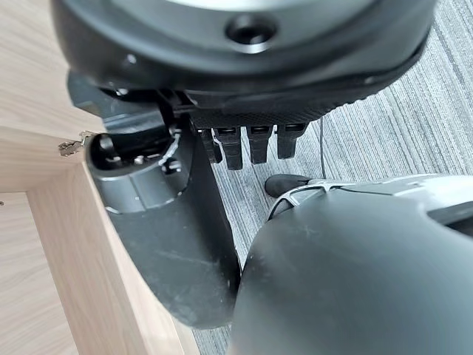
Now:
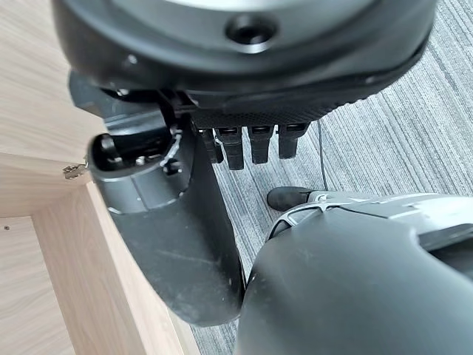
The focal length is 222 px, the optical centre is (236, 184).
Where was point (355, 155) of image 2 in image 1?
[355, 145]
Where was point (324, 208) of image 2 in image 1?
[328, 189]
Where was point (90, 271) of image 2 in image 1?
[86, 249]
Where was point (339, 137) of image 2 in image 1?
[341, 126]
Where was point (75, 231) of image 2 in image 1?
[70, 210]
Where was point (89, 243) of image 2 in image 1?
[84, 222]
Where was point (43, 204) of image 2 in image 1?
[38, 181]
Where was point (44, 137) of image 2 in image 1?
[39, 110]
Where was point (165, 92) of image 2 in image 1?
on the gripper
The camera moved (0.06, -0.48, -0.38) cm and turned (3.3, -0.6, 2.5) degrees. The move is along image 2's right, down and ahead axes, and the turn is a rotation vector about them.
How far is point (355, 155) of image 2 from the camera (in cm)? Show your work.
Same point in image 1: (355, 145)
Lens distortion: small
Without the rotation = (355, 145) rotated by (-3.3, 0.6, -2.5) degrees = (355, 153)
Parallax in y = 153 - 155 = -2 px, too small to triangulate
Estimated depth ≈ 57.6 cm
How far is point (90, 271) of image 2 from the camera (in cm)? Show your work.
Same point in image 1: (86, 249)
Lens distortion: small
Without the rotation = (86, 249) rotated by (-3.3, 0.6, -2.5) degrees = (90, 269)
Parallax in y = 269 - 271 = -2 px, too small to triangulate
Estimated depth ≈ 55.2 cm
